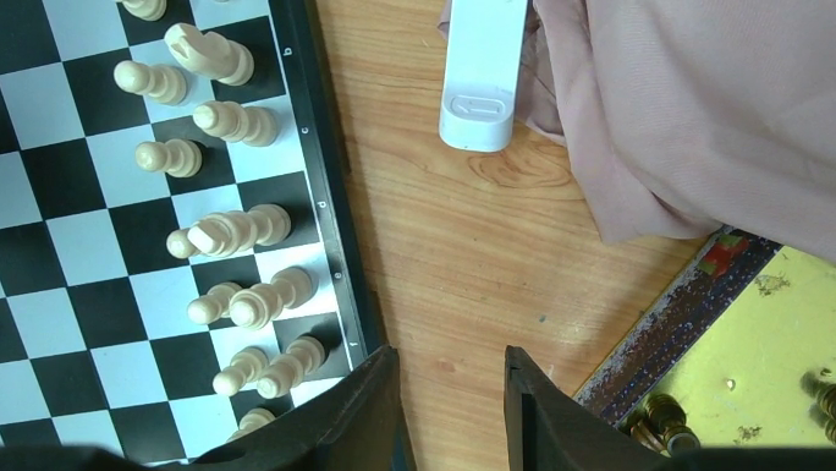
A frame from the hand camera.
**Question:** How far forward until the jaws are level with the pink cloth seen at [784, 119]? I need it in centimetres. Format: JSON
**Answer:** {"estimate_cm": 4.1}

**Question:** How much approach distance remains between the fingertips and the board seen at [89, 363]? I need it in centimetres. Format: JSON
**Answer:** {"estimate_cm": 5.5}

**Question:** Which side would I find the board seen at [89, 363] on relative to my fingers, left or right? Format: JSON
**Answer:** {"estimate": "left"}

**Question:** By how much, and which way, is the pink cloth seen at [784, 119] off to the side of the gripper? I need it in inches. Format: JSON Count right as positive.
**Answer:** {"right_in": 3.4}

